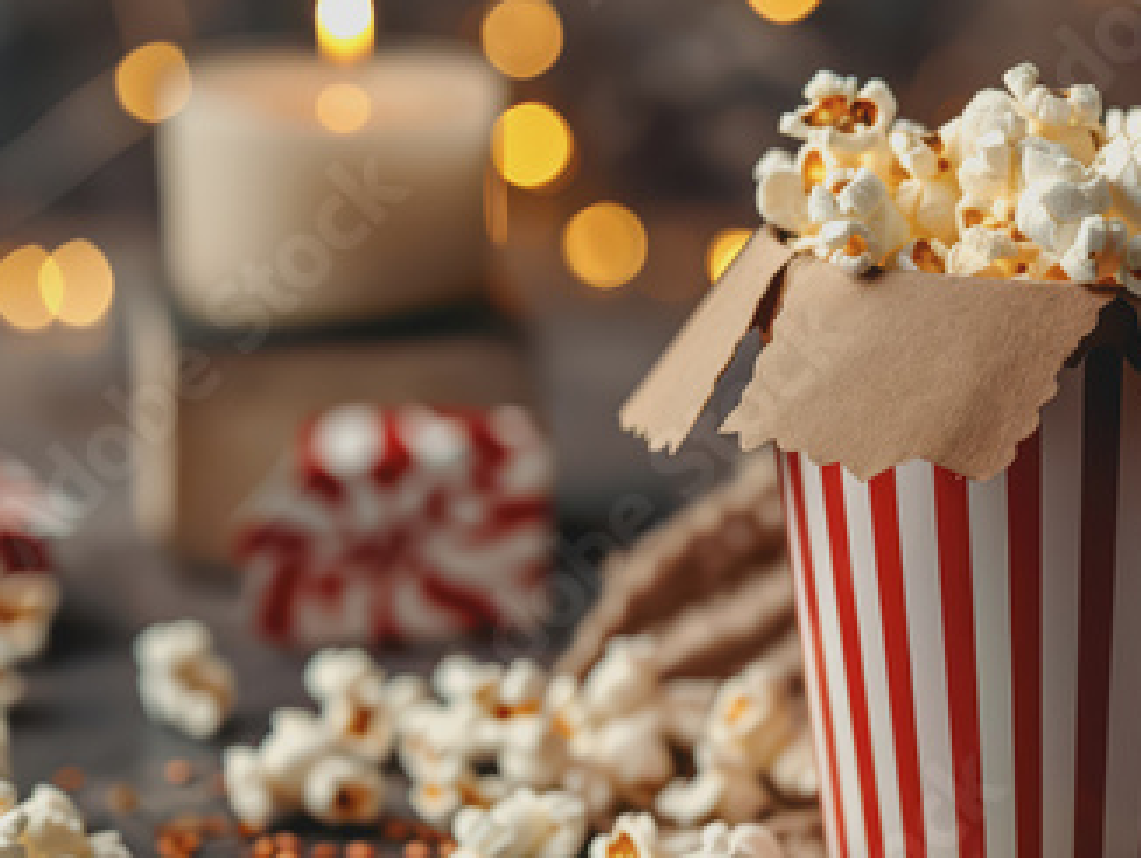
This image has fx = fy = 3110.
- What is the direct line distance between the white candle at column 327, row 176 and the candy in wrapper at column 400, row 527? Answer in a sentence.
- The white candle at column 327, row 176 and the candy in wrapper at column 400, row 527 sit about 9.0 cm from each other.
- The candy in wrapper at column 400, row 527 nearer to the lens than the popcorn overflowing from box at column 1062, row 485? Write 1 for yes and 0 for no.
- 0
- Depth estimate for the spot at pixel column 204, row 299, please. Answer in a sentence.
- The distance between the lens and the spot at pixel column 204, row 299 is 78.2 cm.
- Depth estimate for the white candle at column 327, row 176, please. Answer in a sentence.
- The scene depth at the white candle at column 327, row 176 is 76.6 cm.
- I'd like the distance from the camera to the spot at pixel column 708, row 117. Answer in a sentence.
- Relative to the camera, the spot at pixel column 708, row 117 sits at a depth of 100.1 cm.
- please estimate depth for the spot at pixel column 5, row 40
Answer in a sentence.
- In camera coordinates, the spot at pixel column 5, row 40 has a depth of 101.1 cm.
